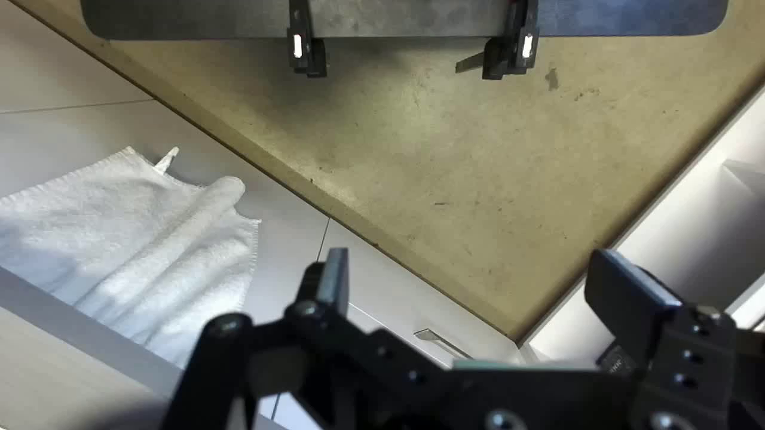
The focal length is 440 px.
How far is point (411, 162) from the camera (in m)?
1.307
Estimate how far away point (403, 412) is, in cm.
8.2
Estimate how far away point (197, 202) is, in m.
0.722
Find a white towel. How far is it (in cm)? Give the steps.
Pixel: (131, 240)
Opposite edges: (47, 182), (245, 293)
Size in pixels = sqrt((245 - 47)^2 + (293 - 182)^2) = 227 px
True size ≈ 29.4 cm
Distance = focal length * true size / size in pixels = 440 * 29.4 / 227 = 57.0 cm
